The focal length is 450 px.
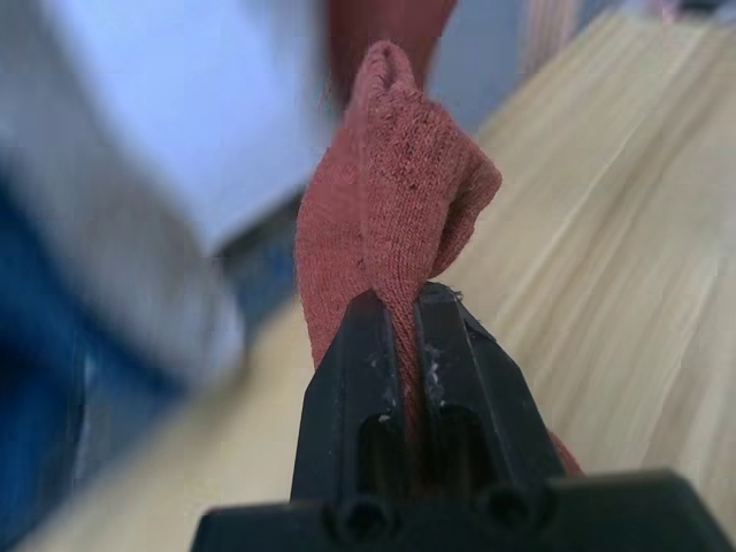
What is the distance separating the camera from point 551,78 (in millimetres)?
376

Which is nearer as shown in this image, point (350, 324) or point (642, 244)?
point (350, 324)

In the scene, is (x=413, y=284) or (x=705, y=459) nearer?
(x=413, y=284)

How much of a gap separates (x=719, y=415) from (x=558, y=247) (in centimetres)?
11.3

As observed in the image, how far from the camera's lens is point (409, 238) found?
0.088m

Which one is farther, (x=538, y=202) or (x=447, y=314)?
(x=538, y=202)

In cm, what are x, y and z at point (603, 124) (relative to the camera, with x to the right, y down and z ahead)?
(17.4, -11.3, 33.4)

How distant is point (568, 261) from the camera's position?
0.861 feet

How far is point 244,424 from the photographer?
0.698 feet

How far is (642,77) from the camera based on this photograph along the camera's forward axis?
1.203 ft

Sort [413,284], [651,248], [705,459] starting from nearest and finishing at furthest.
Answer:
[413,284] < [705,459] < [651,248]

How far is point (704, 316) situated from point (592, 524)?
24.1 centimetres

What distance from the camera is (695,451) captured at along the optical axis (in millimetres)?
192

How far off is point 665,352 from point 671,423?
0.037 m

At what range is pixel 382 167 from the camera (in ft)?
0.297

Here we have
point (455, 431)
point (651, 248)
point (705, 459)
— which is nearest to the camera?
point (455, 431)

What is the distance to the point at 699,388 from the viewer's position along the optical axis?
210mm

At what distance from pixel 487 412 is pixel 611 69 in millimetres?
417

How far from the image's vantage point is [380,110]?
0.307 feet

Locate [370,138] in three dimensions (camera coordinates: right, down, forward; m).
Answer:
(0.001, -0.028, 0.093)

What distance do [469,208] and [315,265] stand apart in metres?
0.041

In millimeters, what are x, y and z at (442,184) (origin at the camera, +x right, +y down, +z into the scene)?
(15, -19, 91)
